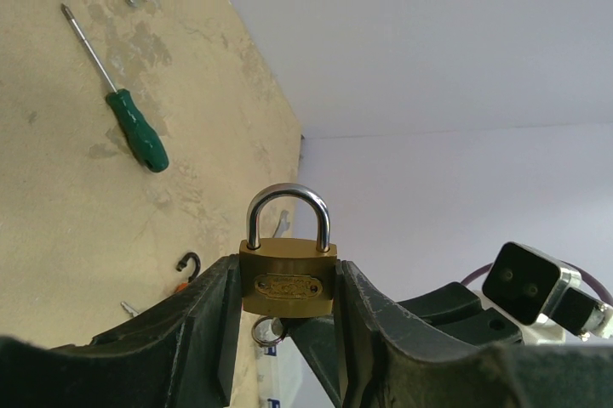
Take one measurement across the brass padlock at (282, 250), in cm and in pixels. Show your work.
Physical size ~ 3.6 cm
Endpoints: (239, 250), (336, 250)
Size in the image = 336 - 239 = 97 px
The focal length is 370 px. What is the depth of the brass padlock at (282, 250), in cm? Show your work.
Depth = focal length * physical size / size in the image = 370 * 3.6 / 97 = 13.7 cm
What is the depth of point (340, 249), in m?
0.87
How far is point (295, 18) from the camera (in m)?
0.60
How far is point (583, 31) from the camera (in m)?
0.58
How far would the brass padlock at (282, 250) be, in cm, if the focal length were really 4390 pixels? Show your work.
Depth = focal length * physical size / size in the image = 4390 * 3.6 / 97 = 162.9 cm
